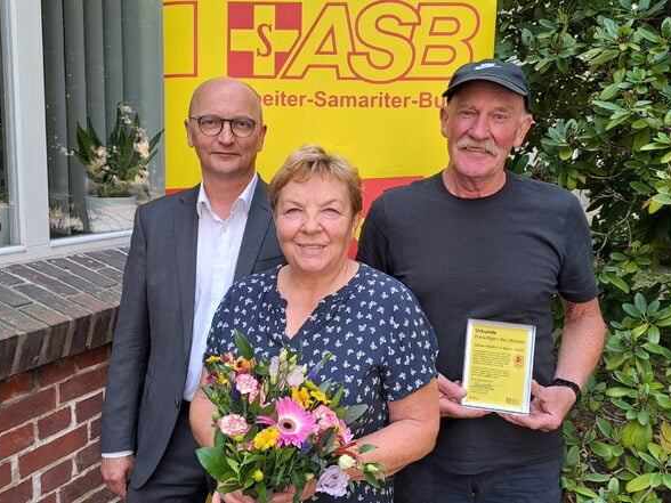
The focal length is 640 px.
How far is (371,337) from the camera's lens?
155cm

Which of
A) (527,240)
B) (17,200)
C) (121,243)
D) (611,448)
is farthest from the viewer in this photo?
(121,243)

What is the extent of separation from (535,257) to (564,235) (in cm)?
11

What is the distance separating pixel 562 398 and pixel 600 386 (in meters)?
0.42

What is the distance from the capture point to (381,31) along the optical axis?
7.77 feet

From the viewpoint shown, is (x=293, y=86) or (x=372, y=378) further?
(x=293, y=86)

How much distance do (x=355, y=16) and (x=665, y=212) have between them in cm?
133

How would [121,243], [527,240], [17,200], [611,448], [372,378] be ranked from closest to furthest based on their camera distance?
[372,378], [527,240], [611,448], [17,200], [121,243]

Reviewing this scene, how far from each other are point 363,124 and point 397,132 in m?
0.13

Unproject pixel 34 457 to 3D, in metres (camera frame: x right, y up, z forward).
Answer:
(-1.14, -0.78, 2.39)

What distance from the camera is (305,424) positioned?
1229 mm

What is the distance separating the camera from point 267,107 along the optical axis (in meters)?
2.43

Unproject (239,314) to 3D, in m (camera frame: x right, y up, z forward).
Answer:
(-0.25, -0.16, 1.67)

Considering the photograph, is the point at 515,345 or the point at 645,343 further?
the point at 645,343

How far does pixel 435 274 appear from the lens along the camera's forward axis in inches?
71.1

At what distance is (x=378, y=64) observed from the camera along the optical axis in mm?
2375

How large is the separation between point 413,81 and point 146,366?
54.5 inches

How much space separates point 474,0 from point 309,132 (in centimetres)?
75

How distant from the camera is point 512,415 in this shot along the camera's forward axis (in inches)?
69.8

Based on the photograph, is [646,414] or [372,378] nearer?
[372,378]

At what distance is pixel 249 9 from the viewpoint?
2.40 metres

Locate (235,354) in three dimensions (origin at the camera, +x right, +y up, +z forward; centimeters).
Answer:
(-25, -26, 159)

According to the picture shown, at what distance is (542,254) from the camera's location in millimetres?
1833
